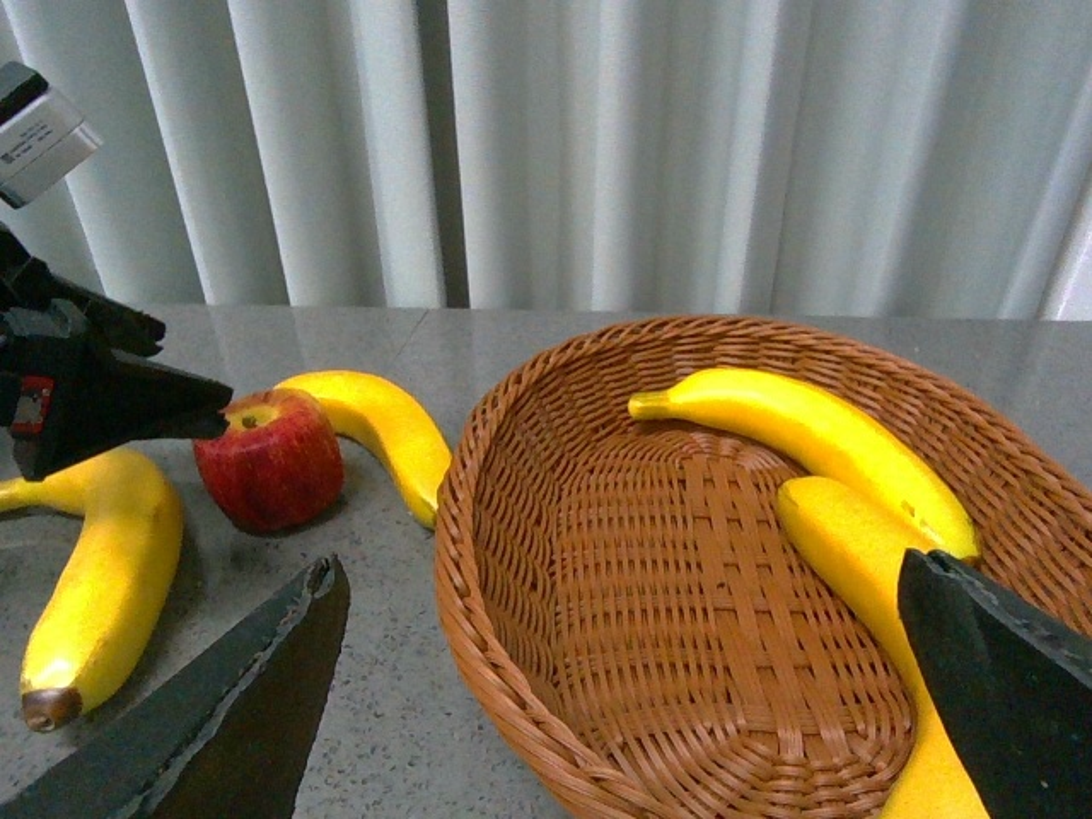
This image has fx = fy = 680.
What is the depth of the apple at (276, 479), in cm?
35.0
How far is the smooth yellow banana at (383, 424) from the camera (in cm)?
38.4
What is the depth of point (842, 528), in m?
0.278
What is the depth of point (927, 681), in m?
0.095
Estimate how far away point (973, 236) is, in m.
0.593
